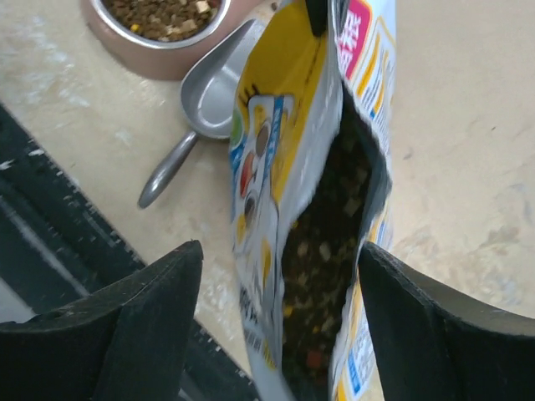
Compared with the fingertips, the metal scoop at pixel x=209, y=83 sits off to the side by 7.9 cm to the left.
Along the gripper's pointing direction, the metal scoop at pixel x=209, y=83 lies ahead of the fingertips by 29.7 cm.
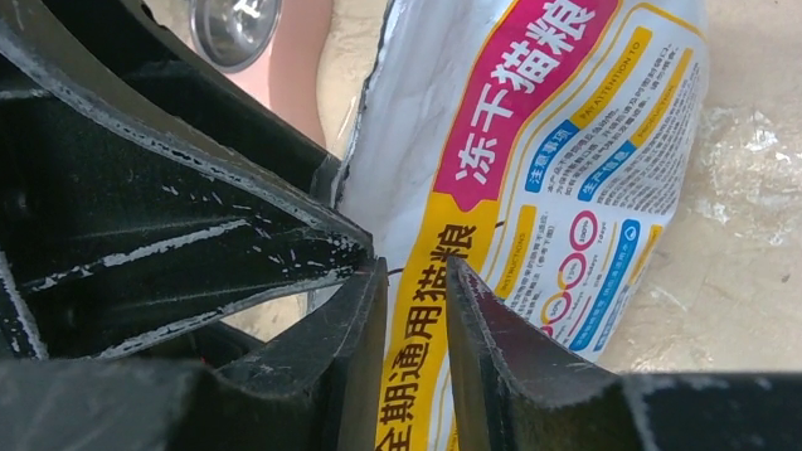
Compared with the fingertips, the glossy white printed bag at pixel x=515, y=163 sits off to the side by 3.7 cm to the right.
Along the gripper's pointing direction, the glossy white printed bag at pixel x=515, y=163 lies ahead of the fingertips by 6.2 cm.
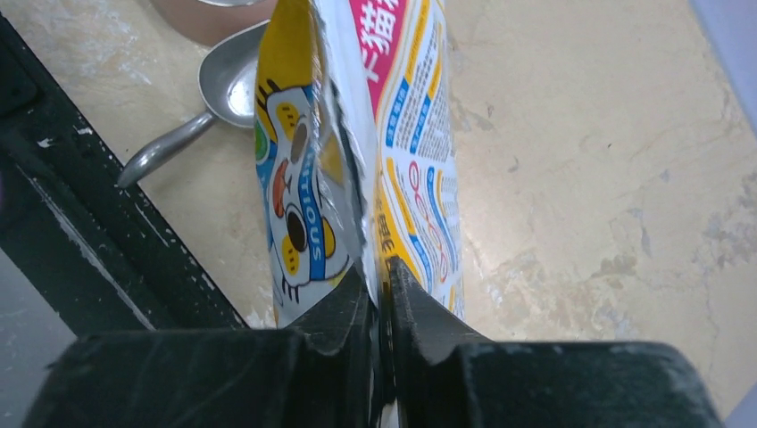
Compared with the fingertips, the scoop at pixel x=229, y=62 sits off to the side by 14.0 cm to the left.
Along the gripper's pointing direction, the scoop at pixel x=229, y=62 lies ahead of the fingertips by 26.4 cm.
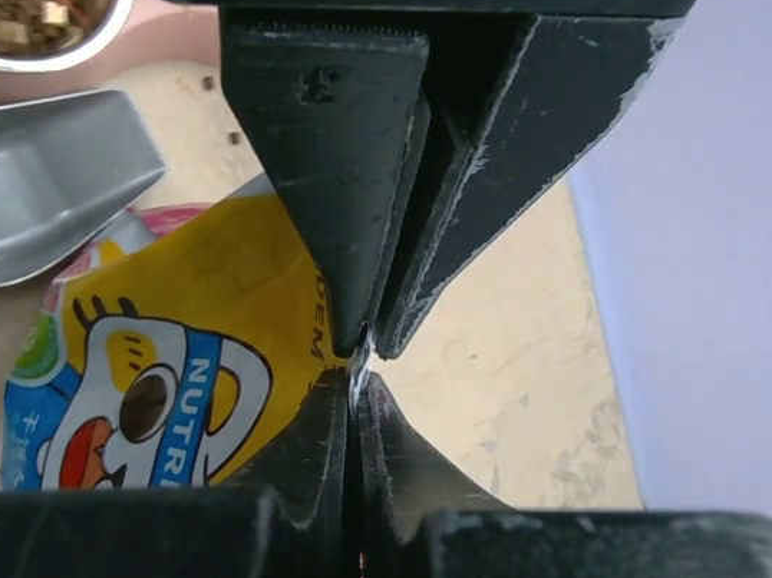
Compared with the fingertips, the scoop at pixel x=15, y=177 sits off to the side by 18.5 cm to the left.
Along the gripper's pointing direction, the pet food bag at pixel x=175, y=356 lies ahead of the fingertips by 3.9 cm.
